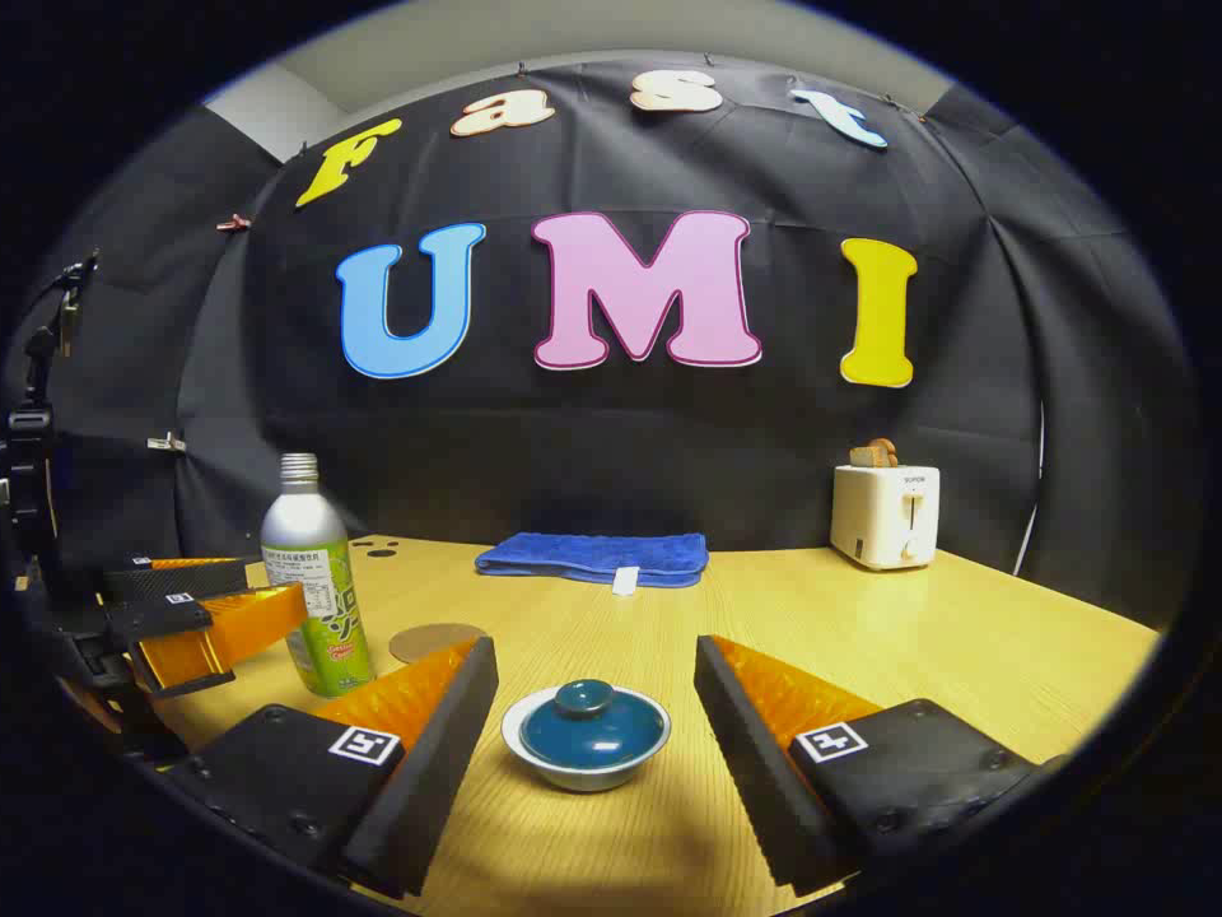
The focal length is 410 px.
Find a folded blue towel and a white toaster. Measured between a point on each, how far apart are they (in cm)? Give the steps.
Folded blue towel: pixel (593, 558), depth ~ 62.4 cm
White toaster: pixel (885, 513), depth ~ 47.1 cm
Gap in the image plane ~ 42.4 cm
Depth gap = 62.4 - 47.1 = 15.3 cm
Distance = sqrt(gap in the image plane**2 + depth gap**2) = sqrt(42.4**2 + 15.3**2) = 45.1 cm
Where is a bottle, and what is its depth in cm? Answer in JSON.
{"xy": [318, 578], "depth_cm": 18.6}
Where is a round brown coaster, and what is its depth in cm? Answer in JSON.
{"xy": [433, 639], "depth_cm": 33.7}
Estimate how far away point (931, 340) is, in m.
0.524
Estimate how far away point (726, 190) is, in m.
0.535
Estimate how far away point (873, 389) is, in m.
0.594
